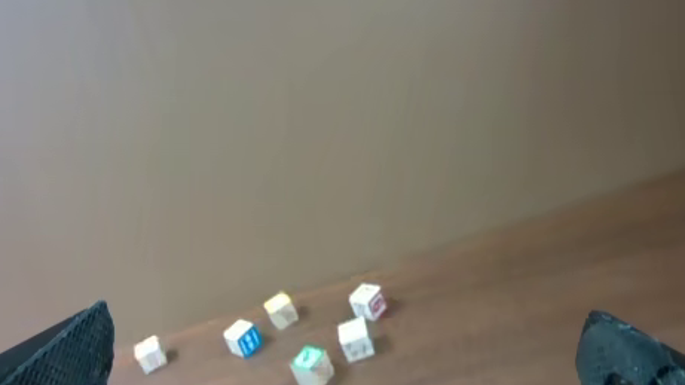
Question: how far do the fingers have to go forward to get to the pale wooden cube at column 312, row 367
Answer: 276 mm

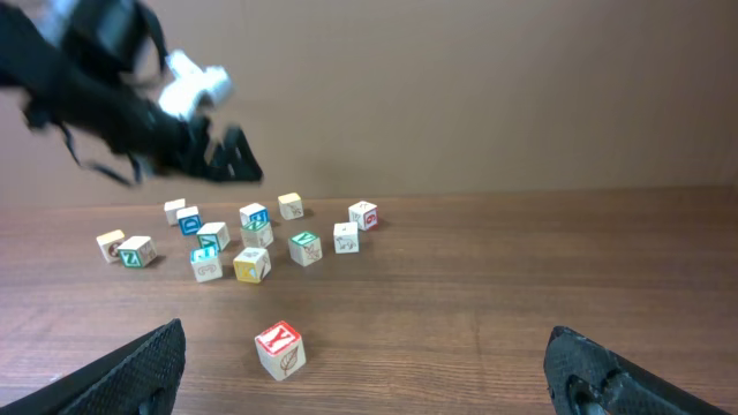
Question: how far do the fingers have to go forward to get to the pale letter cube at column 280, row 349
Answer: 157 mm

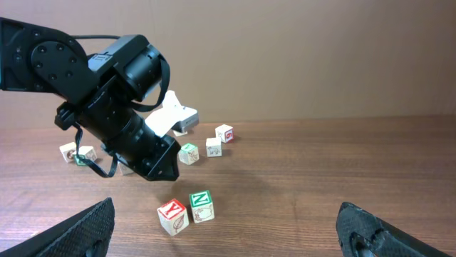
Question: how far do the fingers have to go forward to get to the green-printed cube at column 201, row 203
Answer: 178 mm

